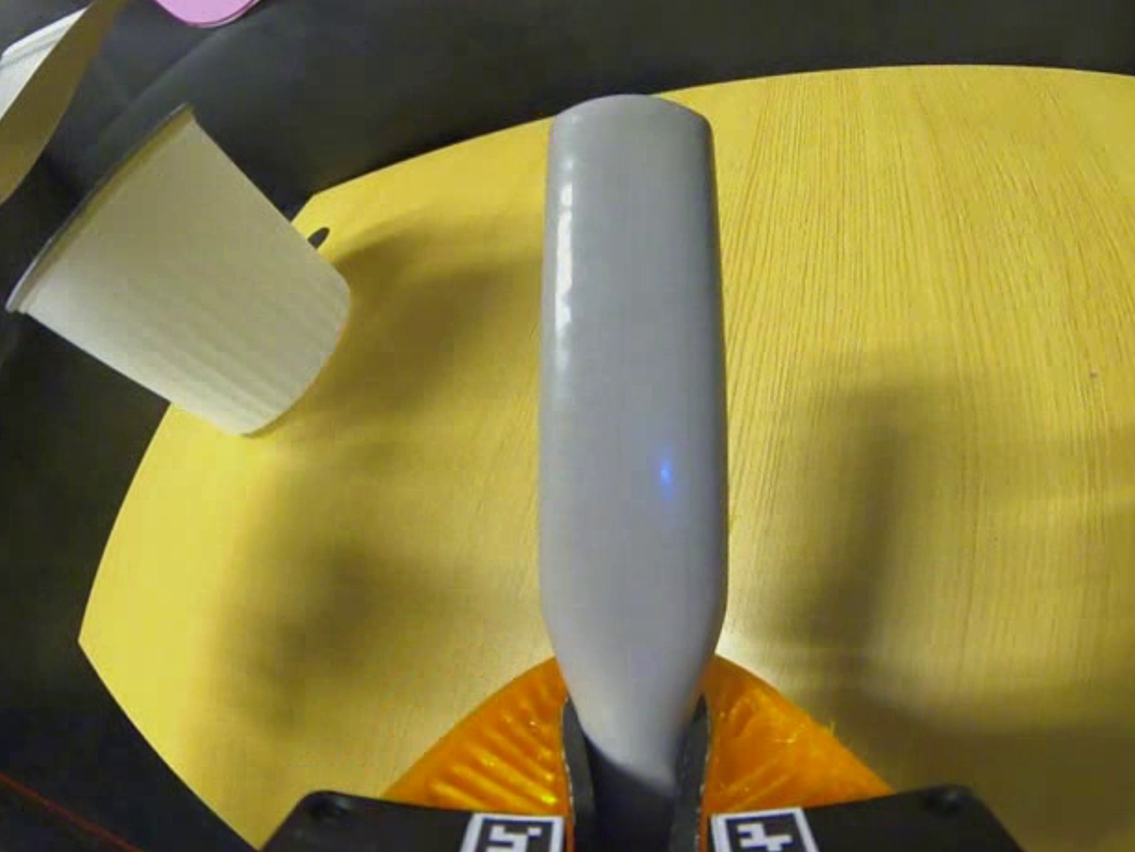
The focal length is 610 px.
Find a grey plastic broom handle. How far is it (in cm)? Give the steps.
Pixel: (634, 399)
Edge pixels: (537, 447), (724, 447)
Span in pixels = 724 - 537 = 187 px
True span ≈ 3.1 cm
Distance = focal length × true span / span in pixels = 610 × 3.1 / 187 = 10.1 cm
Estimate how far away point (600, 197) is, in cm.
9.9
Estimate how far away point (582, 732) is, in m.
0.101
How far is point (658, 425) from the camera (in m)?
0.098
